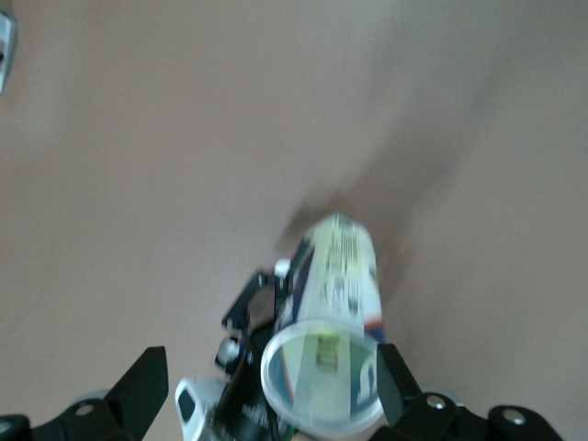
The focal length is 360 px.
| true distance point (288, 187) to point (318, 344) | 21.1 centimetres |
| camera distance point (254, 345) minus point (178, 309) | -15.1 centimetres |
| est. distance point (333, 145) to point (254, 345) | 21.3 centimetres |
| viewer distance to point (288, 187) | 39.2 centimetres |
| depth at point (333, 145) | 37.3 centimetres |
